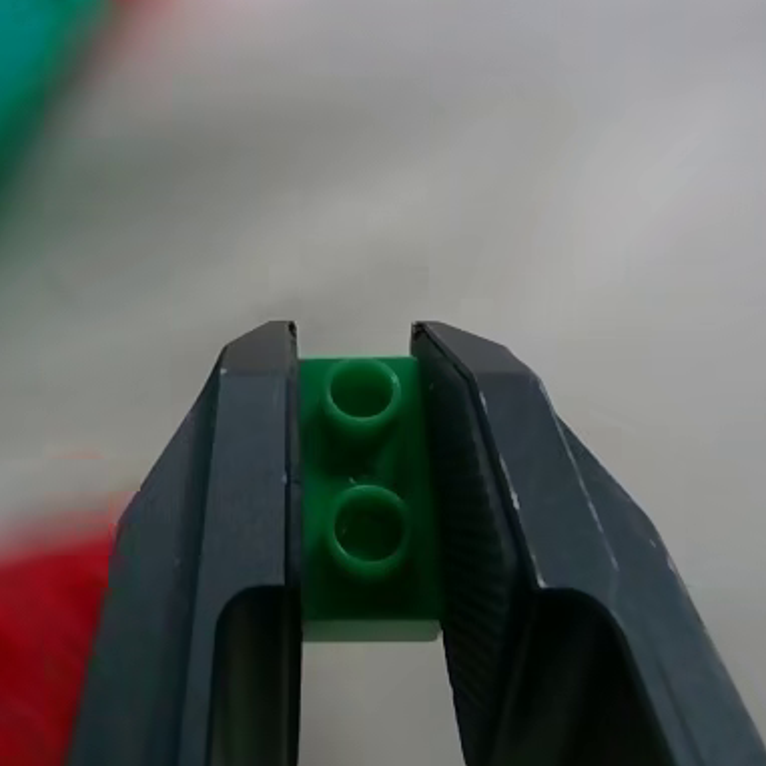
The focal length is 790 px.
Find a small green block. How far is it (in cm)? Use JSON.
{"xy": [369, 570], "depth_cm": 7.4}
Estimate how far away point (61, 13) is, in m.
0.21
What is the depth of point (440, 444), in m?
0.08
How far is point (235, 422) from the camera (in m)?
0.07
